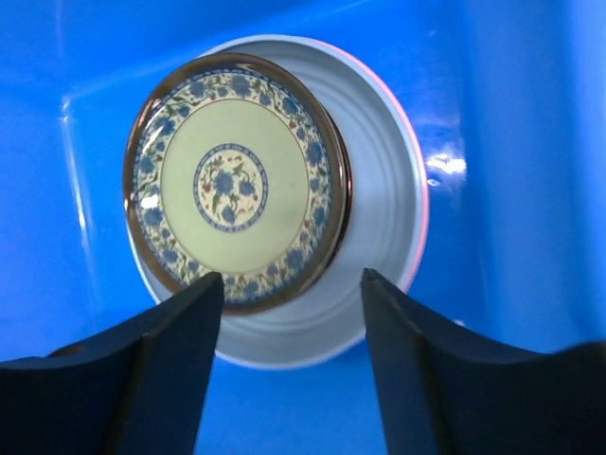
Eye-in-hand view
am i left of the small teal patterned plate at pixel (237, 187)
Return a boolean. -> false
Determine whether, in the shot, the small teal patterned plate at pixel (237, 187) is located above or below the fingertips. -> In the shot, the small teal patterned plate at pixel (237, 187) is above the fingertips.
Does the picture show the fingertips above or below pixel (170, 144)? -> The fingertips appear below pixel (170, 144) in the picture.
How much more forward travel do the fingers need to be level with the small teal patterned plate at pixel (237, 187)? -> The small teal patterned plate at pixel (237, 187) lies ahead of the gripper tips, along the gripper axis, by 3 in.
